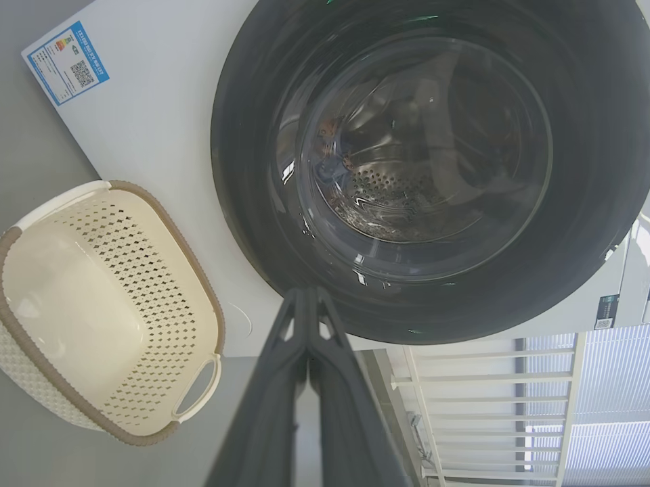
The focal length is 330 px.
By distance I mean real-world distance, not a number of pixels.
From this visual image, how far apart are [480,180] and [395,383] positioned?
151.8 cm

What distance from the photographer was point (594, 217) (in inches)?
13.61

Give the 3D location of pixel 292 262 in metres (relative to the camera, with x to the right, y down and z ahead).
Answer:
(-0.044, 0.026, 0.446)

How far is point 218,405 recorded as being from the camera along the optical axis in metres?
0.65

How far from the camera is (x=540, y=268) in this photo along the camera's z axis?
39.4cm

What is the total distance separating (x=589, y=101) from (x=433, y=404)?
5.706 ft

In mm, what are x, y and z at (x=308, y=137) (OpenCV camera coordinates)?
(-21, -128, 400)

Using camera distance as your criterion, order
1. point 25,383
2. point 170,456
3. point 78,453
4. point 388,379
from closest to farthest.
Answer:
1. point 25,383
2. point 78,453
3. point 170,456
4. point 388,379

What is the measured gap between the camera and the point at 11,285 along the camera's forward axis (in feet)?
1.21

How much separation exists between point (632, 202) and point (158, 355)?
62.1 cm

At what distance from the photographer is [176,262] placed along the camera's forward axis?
475mm

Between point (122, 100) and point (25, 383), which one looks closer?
point (25, 383)

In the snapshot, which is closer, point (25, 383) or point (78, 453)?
point (25, 383)

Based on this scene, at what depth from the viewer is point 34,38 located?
42.8cm

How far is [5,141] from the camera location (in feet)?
1.26

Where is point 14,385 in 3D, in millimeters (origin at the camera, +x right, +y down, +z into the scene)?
(-348, 161, 349)

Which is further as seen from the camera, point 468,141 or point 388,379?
point 388,379

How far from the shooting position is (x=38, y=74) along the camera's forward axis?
16.07 inches

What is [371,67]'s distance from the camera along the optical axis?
0.35 meters

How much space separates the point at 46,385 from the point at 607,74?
22.22 inches

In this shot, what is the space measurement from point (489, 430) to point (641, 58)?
6.253 ft

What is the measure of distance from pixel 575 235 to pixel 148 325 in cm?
59.2

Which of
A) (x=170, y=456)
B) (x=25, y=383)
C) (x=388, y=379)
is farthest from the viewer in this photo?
(x=388, y=379)
